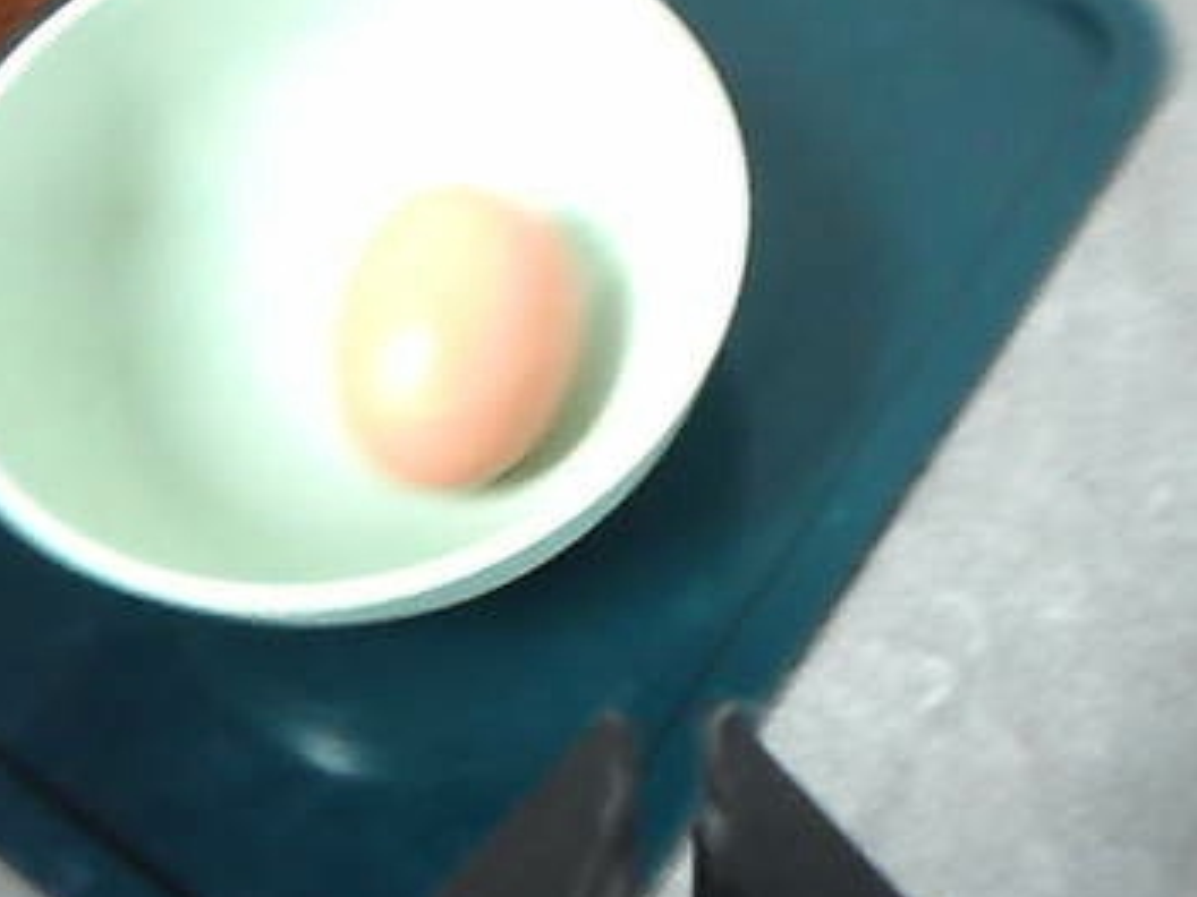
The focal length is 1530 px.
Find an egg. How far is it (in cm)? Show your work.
Location: (464, 290)
Edges: (459, 188), (459, 487)
Size in pixels = 487 − 188 = 299 px
True size ≈ 5.3 cm
Distance = focal length × true size ÷ size in pixels = 1530 × 5.3 ÷ 299 = 27.1 cm
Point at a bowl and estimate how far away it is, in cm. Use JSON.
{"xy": [168, 178], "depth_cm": 28.6}
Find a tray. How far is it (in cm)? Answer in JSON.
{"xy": [243, 800], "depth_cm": 26.5}
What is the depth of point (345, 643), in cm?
27.6
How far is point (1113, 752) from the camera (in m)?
0.27
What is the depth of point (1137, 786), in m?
0.26
